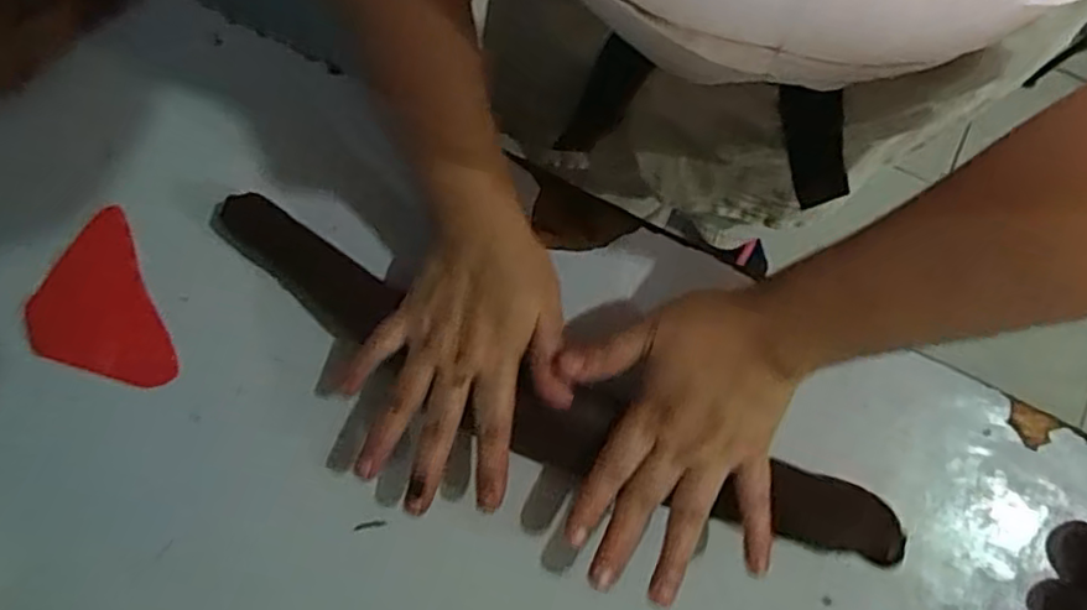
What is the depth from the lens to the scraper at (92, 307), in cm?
55.0
